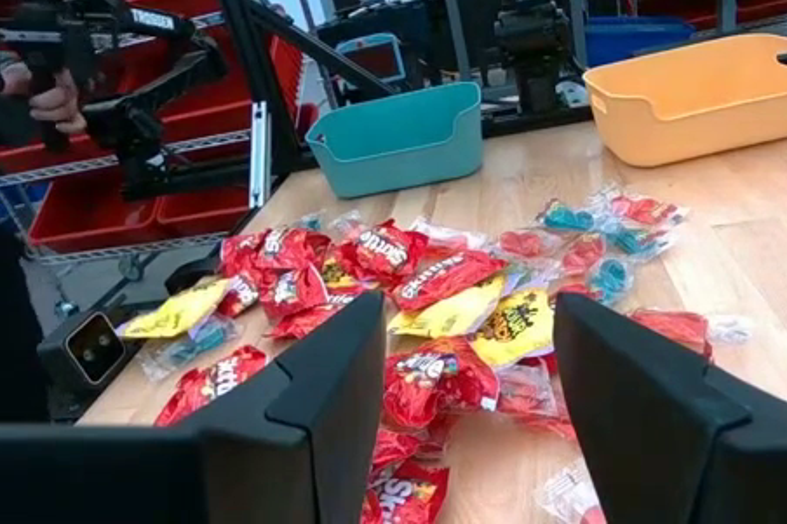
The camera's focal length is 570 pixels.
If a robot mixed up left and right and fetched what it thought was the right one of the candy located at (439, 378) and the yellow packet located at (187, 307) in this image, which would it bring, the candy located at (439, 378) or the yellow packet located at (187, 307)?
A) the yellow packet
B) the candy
A
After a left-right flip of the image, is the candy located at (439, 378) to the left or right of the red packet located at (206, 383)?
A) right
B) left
B
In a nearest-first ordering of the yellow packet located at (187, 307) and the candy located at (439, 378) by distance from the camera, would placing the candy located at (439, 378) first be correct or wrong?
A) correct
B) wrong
A
